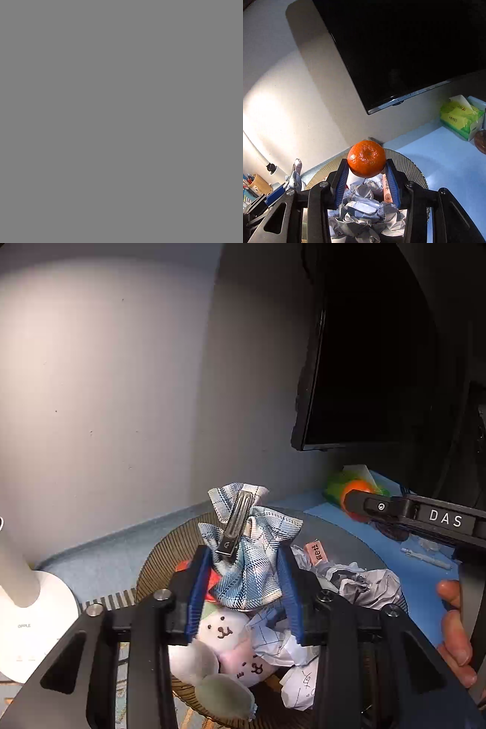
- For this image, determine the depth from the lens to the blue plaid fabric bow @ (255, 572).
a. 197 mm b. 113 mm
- b.
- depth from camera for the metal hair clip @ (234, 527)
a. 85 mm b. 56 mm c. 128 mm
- c.
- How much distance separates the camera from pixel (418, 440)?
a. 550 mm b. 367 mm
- a.
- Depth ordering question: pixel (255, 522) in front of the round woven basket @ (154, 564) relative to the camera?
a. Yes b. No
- a.
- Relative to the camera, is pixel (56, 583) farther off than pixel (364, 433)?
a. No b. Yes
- a.
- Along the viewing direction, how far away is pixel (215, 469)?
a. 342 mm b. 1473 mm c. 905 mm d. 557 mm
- a.
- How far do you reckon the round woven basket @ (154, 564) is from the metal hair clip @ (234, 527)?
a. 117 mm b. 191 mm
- a.
